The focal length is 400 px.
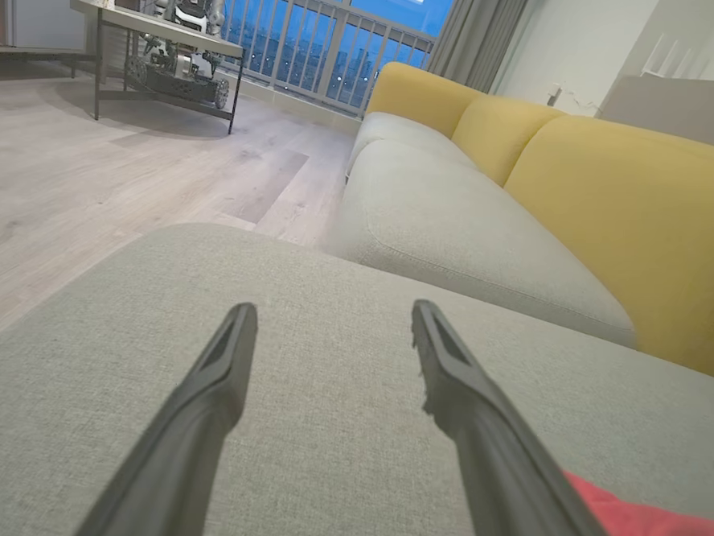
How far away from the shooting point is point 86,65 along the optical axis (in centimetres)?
221.1

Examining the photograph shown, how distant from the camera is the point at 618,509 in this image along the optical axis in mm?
255

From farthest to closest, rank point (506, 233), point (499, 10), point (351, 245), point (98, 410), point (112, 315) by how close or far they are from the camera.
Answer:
point (499, 10) → point (506, 233) → point (351, 245) → point (112, 315) → point (98, 410)

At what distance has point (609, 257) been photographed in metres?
0.929

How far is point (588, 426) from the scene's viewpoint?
338mm

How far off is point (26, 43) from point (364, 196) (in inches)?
77.95

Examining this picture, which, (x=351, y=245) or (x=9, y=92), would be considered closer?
(x=351, y=245)

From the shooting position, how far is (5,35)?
156.3 centimetres

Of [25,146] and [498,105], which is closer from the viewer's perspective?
[25,146]

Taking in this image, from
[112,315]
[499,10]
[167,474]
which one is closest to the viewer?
[167,474]

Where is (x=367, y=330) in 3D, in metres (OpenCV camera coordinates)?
(0.009, 0.056, 0.359)

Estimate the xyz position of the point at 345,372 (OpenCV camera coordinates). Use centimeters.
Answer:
(-0.9, 7.9, 30.2)

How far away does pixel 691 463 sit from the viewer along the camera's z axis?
1.115 feet

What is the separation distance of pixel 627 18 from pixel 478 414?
7.449 ft

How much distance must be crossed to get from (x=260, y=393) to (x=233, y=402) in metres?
0.191

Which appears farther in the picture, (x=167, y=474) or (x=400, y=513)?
(x=400, y=513)

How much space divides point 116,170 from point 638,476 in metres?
1.531

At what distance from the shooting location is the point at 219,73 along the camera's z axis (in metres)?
2.621

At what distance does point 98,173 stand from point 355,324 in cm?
128.2

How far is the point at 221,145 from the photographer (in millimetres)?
1895

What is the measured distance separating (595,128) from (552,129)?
0.683 feet

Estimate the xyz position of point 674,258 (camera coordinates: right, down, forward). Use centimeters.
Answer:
(60.1, -1.8, 77.2)

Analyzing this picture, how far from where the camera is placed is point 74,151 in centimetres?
130.3
